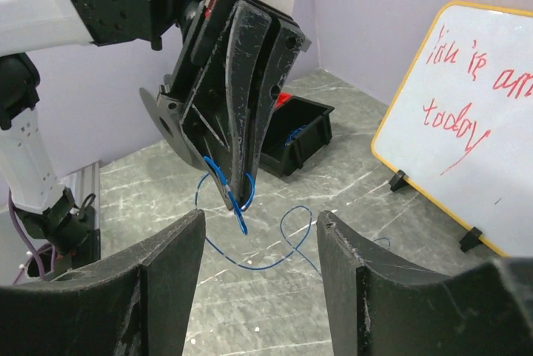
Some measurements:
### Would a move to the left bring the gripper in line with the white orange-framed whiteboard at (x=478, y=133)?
No

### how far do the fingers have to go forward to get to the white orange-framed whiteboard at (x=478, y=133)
The white orange-framed whiteboard at (x=478, y=133): 25.9 cm.

